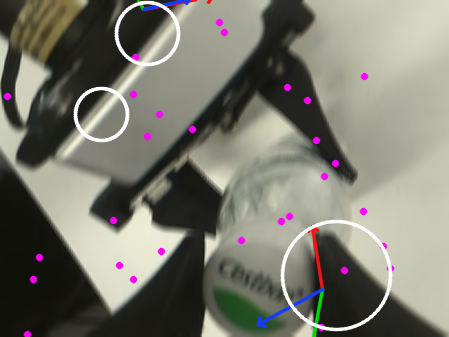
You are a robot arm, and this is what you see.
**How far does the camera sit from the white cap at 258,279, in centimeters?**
about 10.0 centimetres

